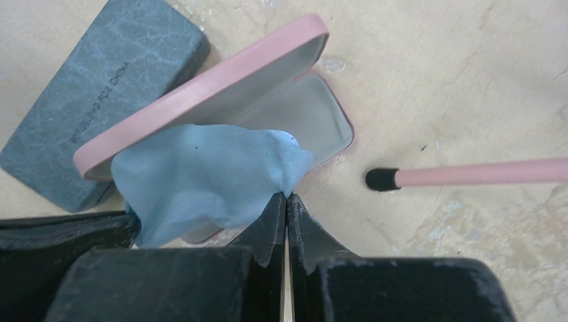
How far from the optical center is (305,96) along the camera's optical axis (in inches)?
9.43

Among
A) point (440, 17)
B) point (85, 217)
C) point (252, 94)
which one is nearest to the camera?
point (85, 217)

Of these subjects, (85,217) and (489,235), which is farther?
(489,235)

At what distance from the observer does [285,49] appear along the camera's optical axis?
0.512ft

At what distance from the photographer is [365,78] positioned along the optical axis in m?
0.244

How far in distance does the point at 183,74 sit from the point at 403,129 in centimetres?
18.2

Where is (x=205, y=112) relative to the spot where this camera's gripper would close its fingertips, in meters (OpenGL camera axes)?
(-0.049, 0.058, -0.026)

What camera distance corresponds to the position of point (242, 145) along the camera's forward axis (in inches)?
5.89

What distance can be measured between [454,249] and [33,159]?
340 millimetres

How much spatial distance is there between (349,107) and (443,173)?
0.296 ft

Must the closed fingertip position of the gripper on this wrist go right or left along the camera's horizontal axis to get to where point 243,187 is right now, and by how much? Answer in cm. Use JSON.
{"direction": "left", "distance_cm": 2.3}

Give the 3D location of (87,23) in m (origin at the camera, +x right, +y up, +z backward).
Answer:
(-0.159, 0.111, -0.226)

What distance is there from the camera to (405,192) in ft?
0.830

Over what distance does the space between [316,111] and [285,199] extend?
0.126m

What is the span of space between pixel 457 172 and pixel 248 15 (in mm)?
196

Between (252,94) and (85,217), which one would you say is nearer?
(85,217)

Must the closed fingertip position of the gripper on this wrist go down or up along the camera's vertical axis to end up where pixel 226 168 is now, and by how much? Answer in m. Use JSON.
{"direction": "up", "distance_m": 0.025}

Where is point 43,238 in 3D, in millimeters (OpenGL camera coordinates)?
(-92, -27, -108)

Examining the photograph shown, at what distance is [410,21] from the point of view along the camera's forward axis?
0.243 metres

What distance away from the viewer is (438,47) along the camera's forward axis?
0.246 m

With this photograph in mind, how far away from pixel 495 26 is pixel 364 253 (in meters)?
0.227

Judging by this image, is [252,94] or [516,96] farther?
[516,96]

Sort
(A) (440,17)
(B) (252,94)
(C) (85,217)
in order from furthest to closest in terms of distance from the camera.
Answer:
(A) (440,17), (B) (252,94), (C) (85,217)

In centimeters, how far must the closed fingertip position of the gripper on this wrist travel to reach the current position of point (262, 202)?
1.8

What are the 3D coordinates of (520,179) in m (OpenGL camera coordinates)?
(0.135, -0.008, -0.167)

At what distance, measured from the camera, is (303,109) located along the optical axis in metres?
0.240

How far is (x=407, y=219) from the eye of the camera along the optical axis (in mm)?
255
